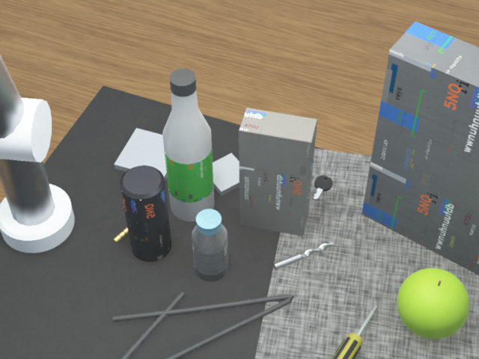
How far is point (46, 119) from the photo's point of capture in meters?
0.972

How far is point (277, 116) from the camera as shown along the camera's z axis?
0.976 m

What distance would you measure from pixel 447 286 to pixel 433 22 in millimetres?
1900

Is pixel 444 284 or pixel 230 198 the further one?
pixel 230 198

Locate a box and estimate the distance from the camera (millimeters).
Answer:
(275, 170), 1000 millimeters

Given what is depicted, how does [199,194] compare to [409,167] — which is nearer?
[409,167]

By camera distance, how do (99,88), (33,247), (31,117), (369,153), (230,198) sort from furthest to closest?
(99,88) → (369,153) → (230,198) → (33,247) → (31,117)

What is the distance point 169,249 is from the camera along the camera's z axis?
3.487 ft

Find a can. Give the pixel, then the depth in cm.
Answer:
[146,212], 98.0 cm

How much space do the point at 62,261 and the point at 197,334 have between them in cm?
20.7

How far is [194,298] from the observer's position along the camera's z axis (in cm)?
102.5

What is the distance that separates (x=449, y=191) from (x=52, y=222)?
1.631 feet

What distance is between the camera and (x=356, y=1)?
2768mm

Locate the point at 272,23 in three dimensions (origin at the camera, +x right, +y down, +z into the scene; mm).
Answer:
(109, -509, 2693)

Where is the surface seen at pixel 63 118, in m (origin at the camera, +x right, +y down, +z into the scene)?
(-0.512, -0.178, 2.412)

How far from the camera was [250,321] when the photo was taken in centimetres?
99.6

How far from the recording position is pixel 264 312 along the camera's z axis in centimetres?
100.3

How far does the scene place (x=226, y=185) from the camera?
3.719 ft

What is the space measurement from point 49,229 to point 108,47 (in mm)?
1650
